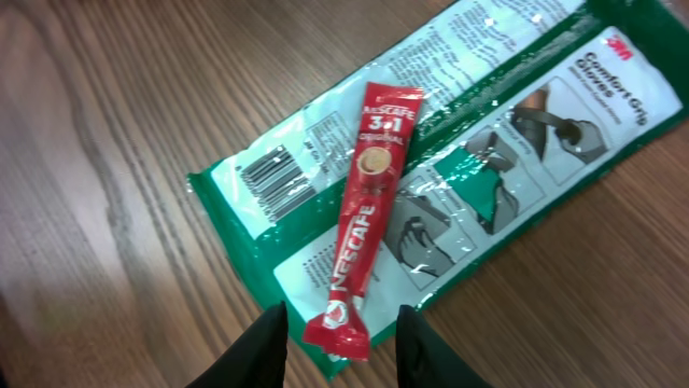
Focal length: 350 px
Q: Which way should the camera pan to push the green packet near <551, 77> further from the centre of the view, left or right?
A: left
Q: Want the green packet near <551, 77> closer to the image centre? Push it from which side, left or right?
A: right
